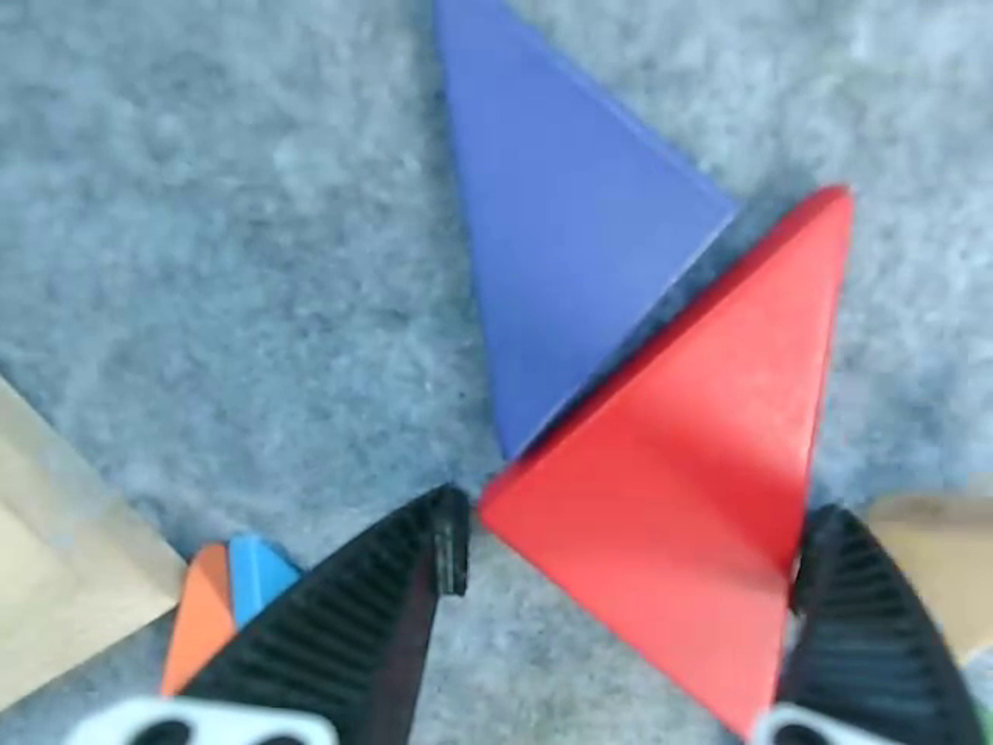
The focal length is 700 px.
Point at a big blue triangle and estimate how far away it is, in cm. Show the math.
Pixel: (559, 264)
Endpoints: (468, 230), (724, 190)
Size in the image = sqrt((724 - 468)^2 + (230 - 190)^2) = 259 px
Real size ≈ 3.2 cm
Depth = focal length * real size / size in the image = 700 * 3.2 / 259 = 8.6 cm
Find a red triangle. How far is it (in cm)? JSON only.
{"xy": [683, 467], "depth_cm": 9.8}
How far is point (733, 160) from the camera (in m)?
0.09
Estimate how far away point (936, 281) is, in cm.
9.8
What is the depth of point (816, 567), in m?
0.10
